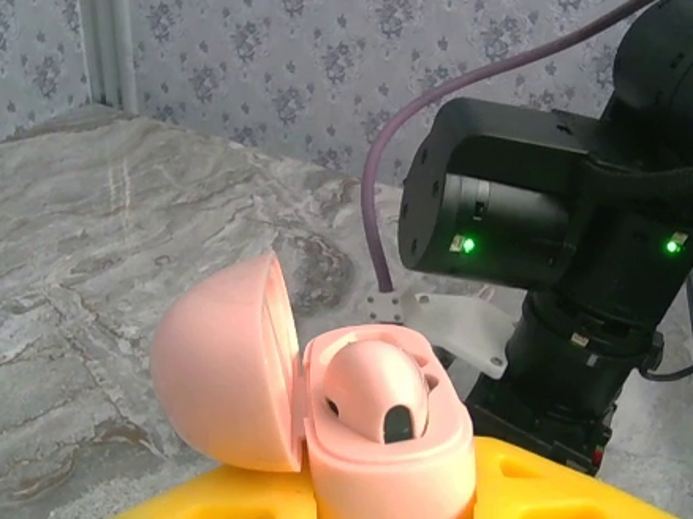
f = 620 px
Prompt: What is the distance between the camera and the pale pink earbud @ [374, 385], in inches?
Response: About 3 in.

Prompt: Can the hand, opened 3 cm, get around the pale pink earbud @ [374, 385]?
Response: Yes.

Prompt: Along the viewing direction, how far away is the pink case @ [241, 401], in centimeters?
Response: 7 cm from the camera.

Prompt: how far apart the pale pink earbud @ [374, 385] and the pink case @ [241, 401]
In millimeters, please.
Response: My estimate is 15 mm.

